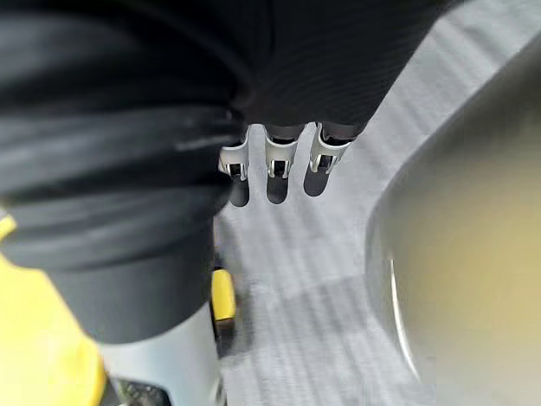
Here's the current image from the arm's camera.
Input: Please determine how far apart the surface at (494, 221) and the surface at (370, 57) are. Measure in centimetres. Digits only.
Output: 16.5
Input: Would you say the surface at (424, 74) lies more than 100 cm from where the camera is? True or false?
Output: False
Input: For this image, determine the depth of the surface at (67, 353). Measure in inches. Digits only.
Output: 11.4
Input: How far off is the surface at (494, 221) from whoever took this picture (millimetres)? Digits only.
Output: 170
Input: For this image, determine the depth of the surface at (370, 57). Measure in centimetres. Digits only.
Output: 6.4
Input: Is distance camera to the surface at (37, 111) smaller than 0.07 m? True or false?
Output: True
